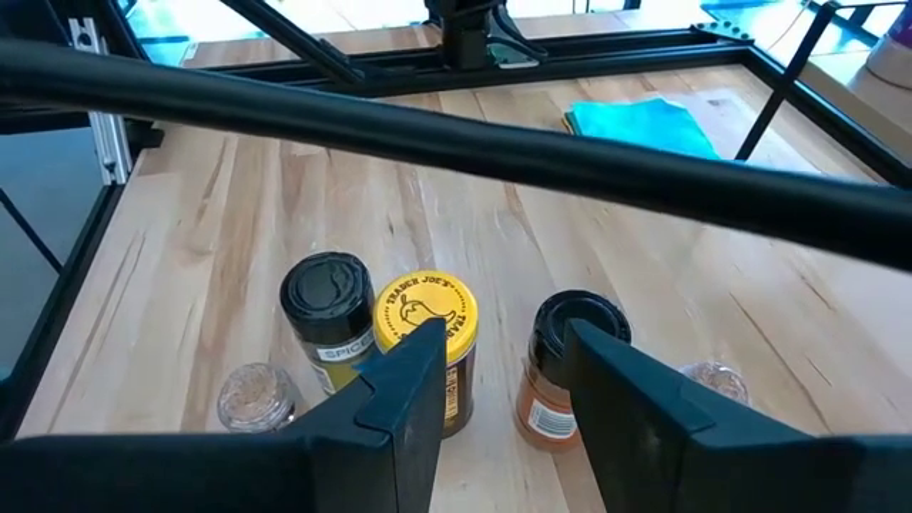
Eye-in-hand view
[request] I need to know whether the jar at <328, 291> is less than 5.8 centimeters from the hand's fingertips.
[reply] no
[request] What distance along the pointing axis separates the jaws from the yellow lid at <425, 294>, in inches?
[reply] approx. 4.1 inches
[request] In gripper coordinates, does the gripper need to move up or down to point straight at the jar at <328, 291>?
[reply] down
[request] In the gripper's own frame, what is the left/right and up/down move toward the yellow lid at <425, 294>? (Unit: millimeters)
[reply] left: 29 millimeters, down: 36 millimeters
